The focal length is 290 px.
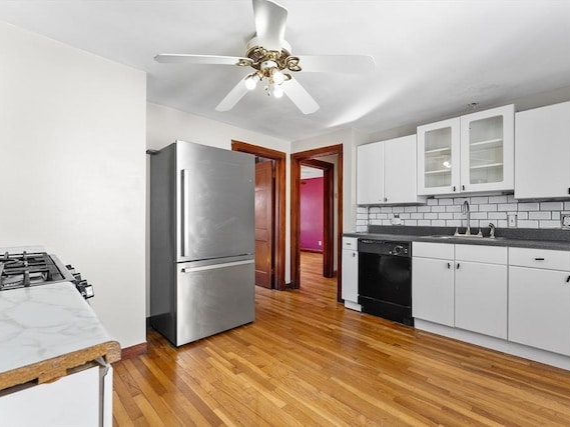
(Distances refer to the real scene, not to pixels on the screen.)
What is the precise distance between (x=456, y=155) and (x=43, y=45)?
349cm

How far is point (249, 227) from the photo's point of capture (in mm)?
2972

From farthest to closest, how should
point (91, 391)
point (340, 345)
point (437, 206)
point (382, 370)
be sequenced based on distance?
point (437, 206)
point (340, 345)
point (382, 370)
point (91, 391)

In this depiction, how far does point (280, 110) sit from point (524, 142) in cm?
231

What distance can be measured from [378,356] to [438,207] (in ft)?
6.19

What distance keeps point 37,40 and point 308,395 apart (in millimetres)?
2864

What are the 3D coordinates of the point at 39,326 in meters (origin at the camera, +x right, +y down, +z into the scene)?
(-0.49, 0.23, 0.60)

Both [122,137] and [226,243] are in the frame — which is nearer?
[122,137]

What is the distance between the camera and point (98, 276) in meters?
2.16

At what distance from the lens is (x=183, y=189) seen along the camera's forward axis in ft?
8.00

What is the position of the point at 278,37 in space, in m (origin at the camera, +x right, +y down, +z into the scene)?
(-0.03, -0.94, 1.53)

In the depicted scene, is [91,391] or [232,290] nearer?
[91,391]

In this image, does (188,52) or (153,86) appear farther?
(153,86)

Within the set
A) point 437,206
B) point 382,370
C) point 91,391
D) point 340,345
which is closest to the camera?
point 91,391

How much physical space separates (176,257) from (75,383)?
2.02 meters

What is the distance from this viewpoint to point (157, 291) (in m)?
2.76

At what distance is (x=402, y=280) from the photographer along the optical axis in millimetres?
2954

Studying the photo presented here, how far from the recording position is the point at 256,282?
471 cm

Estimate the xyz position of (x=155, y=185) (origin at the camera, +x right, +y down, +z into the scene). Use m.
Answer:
(-1.24, -0.27, 2.82)

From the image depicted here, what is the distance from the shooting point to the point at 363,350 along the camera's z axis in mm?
2381

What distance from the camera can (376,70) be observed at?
226cm

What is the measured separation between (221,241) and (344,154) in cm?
208

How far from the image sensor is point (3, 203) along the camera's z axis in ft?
5.93
